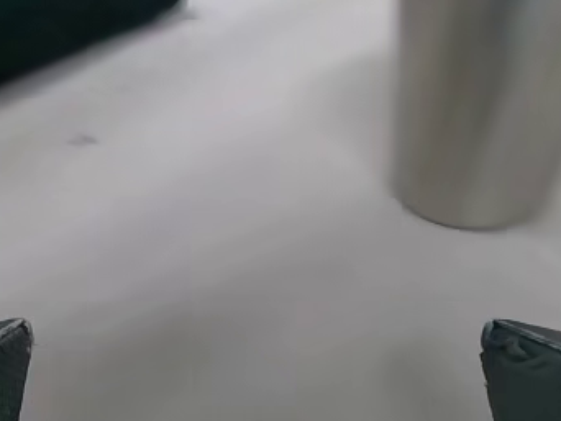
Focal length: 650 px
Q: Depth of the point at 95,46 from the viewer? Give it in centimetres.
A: 29.4 cm, roughly.
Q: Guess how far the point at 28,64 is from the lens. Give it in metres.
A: Somewhere near 0.274 m.
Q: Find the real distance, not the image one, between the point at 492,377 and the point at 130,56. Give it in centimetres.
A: About 22.7 cm.
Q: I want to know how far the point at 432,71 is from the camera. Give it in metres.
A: Somewhere near 0.169 m.
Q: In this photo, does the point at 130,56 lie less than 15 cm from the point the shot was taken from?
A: no
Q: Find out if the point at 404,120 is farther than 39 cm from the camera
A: no
